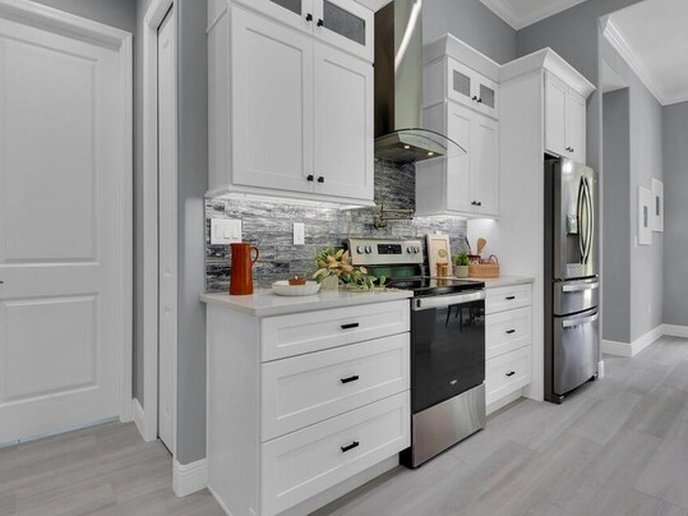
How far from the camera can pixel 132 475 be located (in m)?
2.15

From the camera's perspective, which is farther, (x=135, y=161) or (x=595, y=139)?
(x=595, y=139)

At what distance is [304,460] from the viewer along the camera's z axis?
171 centimetres

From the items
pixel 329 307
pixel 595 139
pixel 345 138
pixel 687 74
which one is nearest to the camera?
pixel 329 307

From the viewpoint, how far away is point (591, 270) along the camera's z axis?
337 cm

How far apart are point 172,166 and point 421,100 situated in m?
1.59

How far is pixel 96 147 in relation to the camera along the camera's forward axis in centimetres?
267

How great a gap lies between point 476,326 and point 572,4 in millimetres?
3199

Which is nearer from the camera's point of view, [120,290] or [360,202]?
[360,202]

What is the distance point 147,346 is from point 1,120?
153 centimetres

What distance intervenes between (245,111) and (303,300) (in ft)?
2.92

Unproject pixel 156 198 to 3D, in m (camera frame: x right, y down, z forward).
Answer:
(-1.13, -0.36, 2.49)

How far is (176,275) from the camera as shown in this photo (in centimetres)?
202

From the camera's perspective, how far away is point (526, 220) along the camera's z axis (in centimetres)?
316

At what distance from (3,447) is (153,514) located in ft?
4.25

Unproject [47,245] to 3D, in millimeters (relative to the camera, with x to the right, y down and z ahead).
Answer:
(-1803, -77, 2542)

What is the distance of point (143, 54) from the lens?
2.54m

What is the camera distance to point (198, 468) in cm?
202

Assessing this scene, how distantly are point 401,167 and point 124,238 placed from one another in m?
2.00

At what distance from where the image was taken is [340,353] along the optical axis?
1798mm

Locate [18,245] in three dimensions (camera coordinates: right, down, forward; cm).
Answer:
(-191, -7, 245)

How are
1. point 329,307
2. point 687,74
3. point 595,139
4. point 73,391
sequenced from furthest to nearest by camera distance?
point 687,74 > point 595,139 > point 73,391 > point 329,307

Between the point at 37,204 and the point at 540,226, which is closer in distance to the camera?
the point at 37,204
